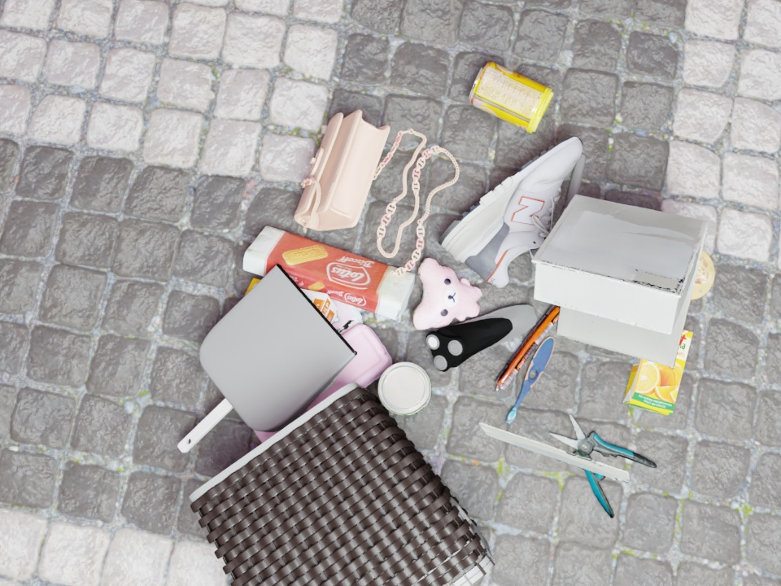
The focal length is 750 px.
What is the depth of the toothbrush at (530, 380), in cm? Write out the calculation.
Opposite edges: (550, 337), (510, 424)
Physical size across the view ≈ 13.1 cm
Size in the image = √((550 - 510)² + (424 - 337)²) = 96 px
Depth = focal length × physical size / size in the image = 750 × 13.1 / 96 = 102.3 cm
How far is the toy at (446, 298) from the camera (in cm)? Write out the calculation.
Opposite edges: (430, 257), (430, 329)
Physical size across the view ≈ 9.8 cm
Size in the image = 329 - 257 = 72 px
Depth = focal length × physical size / size in the image = 750 × 9.8 / 72 = 102.1 cm
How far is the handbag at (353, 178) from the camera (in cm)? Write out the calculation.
Opposite edges: (327, 124), (456, 181)
Physical size across the view ≈ 19.7 cm
Size in the image = √((456 - 327)² + (181 - 124)²) = 141 px
Depth = focal length × physical size / size in the image = 750 × 19.7 / 141 = 104.8 cm
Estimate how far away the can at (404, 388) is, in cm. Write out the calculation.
Opposite edges: (377, 389), (431, 388)
Physical size across the view ≈ 7.1 cm
Size in the image = √((431 - 377)² + (389 - 388)²) = 54 px
Depth = focal length × physical size / size in the image = 750 × 7.1 / 54 = 98.6 cm
